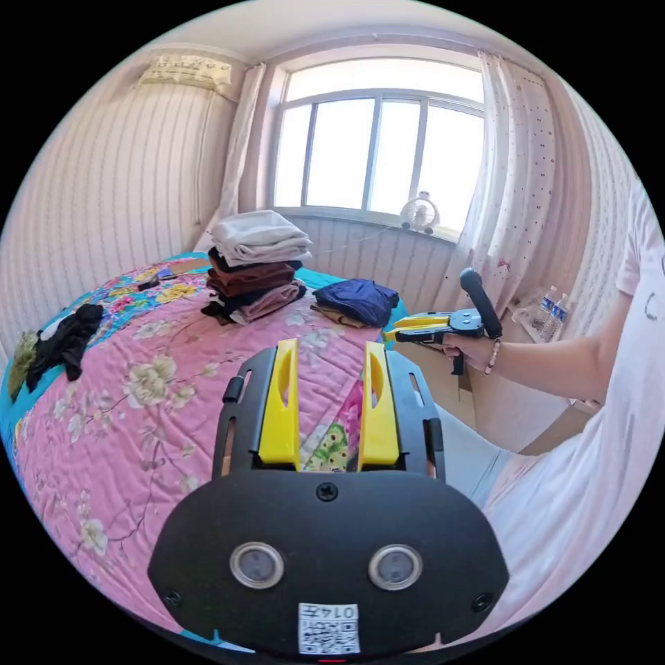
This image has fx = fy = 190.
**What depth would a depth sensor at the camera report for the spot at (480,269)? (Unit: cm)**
Around 111.3 cm.

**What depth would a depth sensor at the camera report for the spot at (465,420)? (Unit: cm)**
Around 114.8 cm.

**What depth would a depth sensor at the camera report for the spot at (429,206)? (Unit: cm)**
Around 120.7 cm.

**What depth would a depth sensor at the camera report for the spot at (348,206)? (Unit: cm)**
Around 164.1 cm.

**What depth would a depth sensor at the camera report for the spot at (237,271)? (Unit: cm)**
Around 57.6 cm.

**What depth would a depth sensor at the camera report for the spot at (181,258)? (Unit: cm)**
Around 141.7 cm.

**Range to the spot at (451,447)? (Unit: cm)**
Around 28.3 cm.

